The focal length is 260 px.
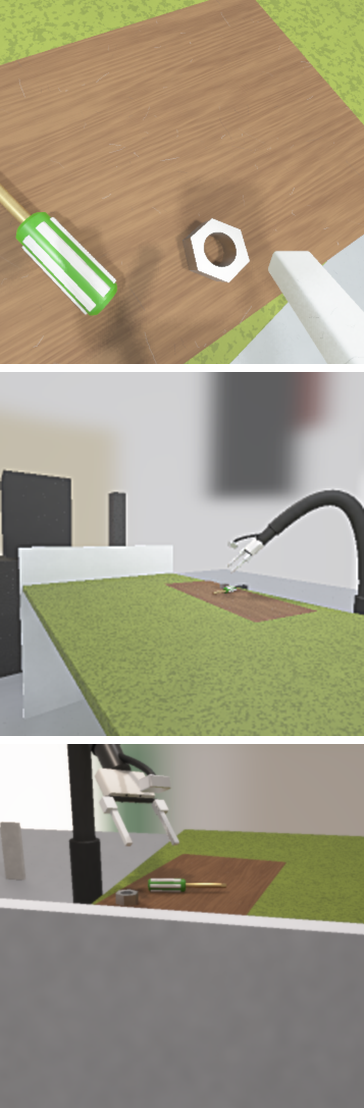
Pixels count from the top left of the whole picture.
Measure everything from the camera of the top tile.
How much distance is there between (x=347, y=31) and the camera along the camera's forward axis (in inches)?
13.91

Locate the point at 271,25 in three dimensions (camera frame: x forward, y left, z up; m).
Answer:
(0.322, -0.096, 0.177)

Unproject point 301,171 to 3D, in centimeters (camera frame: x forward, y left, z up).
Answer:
(26.4, -10.3, 0.9)

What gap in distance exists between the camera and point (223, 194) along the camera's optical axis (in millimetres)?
232

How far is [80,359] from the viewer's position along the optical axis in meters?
0.159

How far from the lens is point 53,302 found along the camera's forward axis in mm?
164

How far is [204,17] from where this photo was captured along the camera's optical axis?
0.977 feet

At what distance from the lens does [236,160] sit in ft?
0.811

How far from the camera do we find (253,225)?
9.10 inches

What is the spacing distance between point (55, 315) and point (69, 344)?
0.067ft

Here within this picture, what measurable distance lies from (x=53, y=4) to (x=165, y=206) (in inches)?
9.39

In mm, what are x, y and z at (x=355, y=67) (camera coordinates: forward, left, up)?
(334, -184, 126)

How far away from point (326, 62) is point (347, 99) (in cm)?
4.8

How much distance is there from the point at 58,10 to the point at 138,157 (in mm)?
181

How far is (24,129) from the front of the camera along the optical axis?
0.195 m

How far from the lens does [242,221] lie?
229mm
